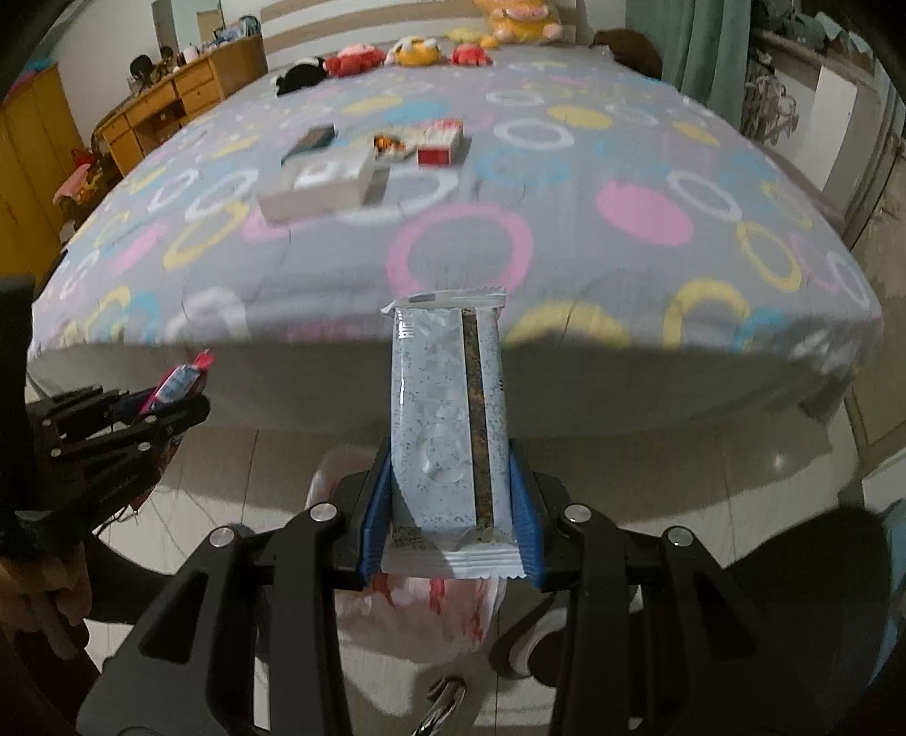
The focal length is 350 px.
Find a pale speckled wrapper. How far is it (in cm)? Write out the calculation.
Location: (448, 407)
Edge pixels: (390, 435), (507, 432)
Apparent size = √((507 - 390)² + (435 - 432)²) = 117 px
True size ≈ 3.7 cm
Distance = focal length · true size / apparent size = 350 · 3.7 / 117 = 11.1 cm
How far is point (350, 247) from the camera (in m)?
0.240
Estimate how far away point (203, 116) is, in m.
0.874
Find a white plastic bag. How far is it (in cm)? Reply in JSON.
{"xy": [417, 619], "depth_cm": 31.7}
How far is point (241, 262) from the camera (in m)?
0.245
